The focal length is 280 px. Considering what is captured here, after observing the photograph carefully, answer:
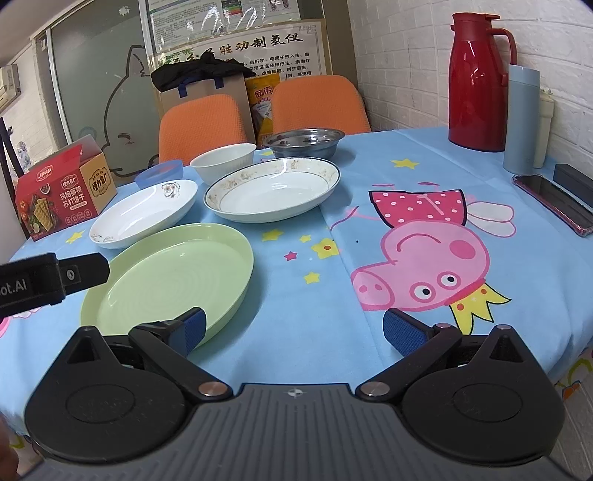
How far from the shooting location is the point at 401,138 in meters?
0.518

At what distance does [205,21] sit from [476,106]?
4.275 ft

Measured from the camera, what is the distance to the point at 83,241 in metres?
0.351

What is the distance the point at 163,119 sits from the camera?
0.884m

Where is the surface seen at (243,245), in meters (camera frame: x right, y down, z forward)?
(-0.048, 0.003, 0.244)

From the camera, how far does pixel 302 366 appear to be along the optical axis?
15.5cm

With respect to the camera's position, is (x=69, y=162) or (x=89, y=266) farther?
(x=69, y=162)

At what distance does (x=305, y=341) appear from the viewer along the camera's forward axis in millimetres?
170

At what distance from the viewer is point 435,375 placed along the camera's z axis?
56 mm

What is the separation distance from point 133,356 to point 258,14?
4.897ft

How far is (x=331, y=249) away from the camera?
0.810 feet

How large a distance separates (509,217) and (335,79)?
0.892 m

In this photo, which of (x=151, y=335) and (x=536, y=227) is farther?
(x=536, y=227)

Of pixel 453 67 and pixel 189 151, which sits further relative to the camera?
pixel 189 151

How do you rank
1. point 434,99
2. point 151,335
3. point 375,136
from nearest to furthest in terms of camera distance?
1. point 151,335
2. point 375,136
3. point 434,99

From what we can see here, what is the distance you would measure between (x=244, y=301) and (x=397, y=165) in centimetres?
31.5

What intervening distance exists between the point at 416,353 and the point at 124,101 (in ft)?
5.546

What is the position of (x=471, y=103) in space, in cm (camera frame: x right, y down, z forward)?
(32.7, -26.0, 39.7)

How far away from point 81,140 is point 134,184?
170 mm

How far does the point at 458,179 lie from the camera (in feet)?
1.085

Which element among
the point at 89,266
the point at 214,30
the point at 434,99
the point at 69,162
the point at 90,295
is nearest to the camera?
the point at 89,266

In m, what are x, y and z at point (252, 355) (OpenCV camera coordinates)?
(-0.029, 0.073, 0.166)

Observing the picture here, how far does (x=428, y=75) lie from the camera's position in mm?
655
